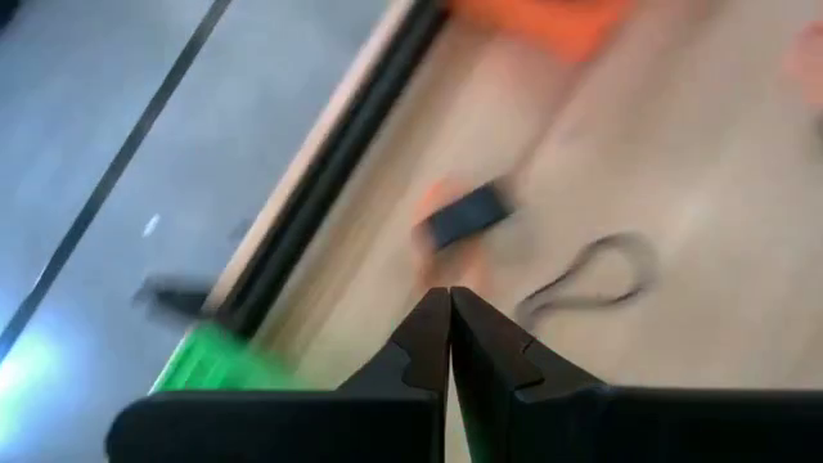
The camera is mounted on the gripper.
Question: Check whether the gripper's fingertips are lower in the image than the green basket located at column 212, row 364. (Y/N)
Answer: N

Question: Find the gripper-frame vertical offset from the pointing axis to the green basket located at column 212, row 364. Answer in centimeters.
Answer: down by 7.8

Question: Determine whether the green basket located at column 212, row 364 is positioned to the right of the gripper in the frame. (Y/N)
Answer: N

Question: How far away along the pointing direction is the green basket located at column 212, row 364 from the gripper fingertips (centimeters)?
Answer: 7.8

